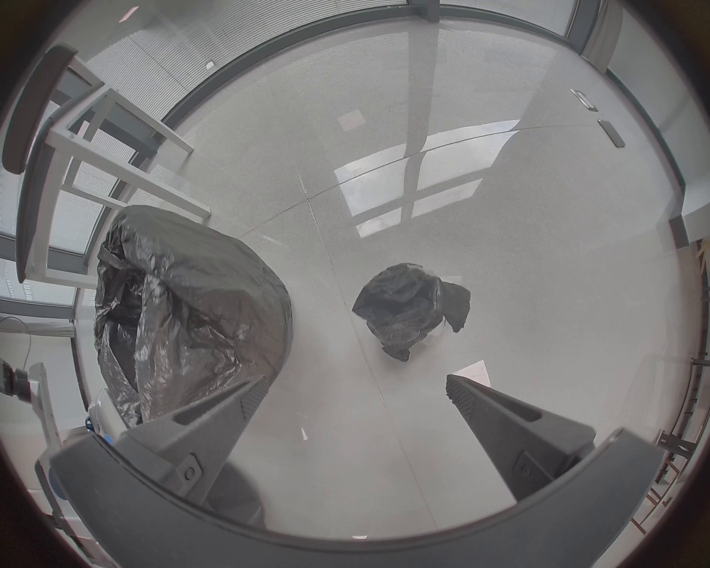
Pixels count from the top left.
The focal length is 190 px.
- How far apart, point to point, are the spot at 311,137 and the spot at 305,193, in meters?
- About 0.156m
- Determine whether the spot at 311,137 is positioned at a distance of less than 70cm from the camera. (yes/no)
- Yes
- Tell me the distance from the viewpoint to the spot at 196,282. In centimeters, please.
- About 11.8cm
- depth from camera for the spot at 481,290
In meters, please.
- About 0.277m
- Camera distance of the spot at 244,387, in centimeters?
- About 7.3cm
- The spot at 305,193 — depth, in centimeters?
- About 35.4cm
